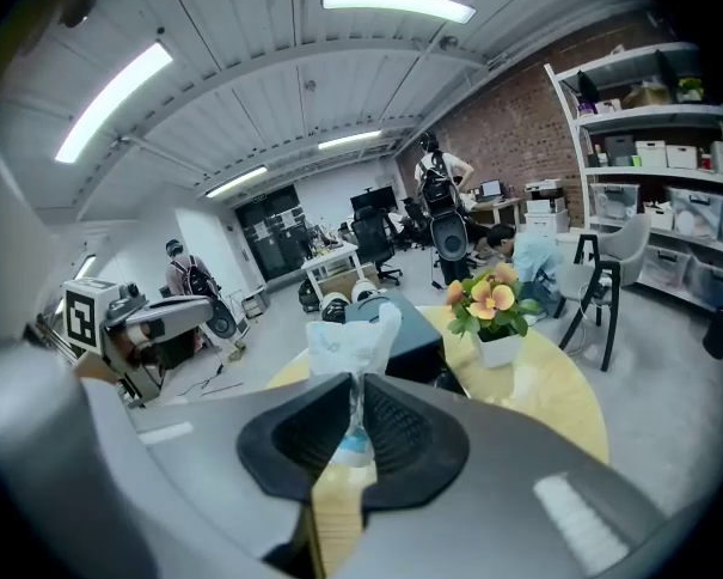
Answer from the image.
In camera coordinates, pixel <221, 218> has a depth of 11.4 feet.
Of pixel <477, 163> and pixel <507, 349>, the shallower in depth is pixel <507, 349>.
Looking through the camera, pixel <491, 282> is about 0.7 feet away.
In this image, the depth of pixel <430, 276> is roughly 8.0 feet.
